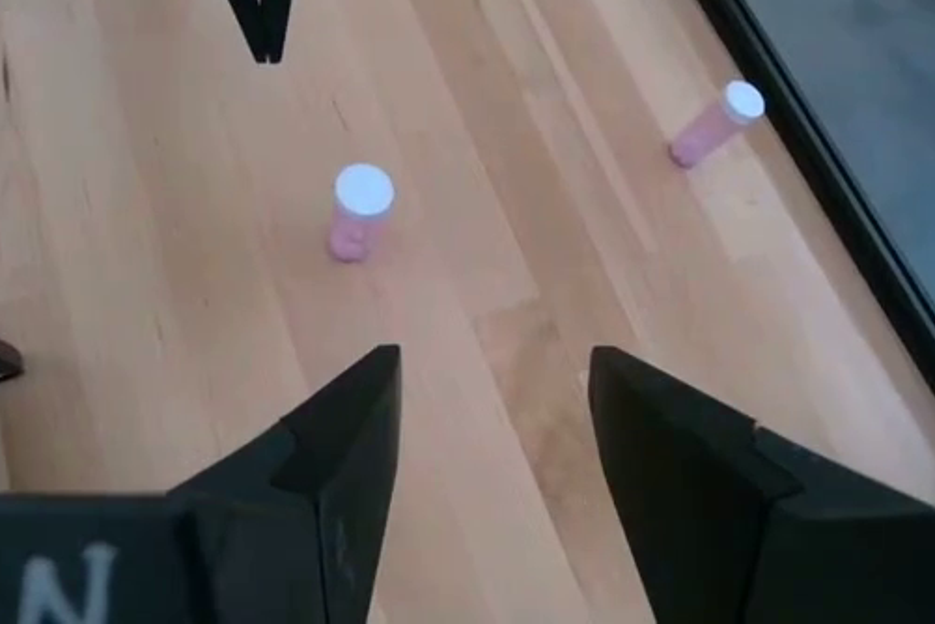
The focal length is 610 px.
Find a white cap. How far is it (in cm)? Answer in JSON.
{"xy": [362, 184], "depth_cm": 27.5}
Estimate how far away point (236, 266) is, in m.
0.309
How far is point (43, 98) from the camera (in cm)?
31.6
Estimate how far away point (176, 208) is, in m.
0.312
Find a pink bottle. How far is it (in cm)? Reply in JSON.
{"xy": [739, 109], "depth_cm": 35.6}
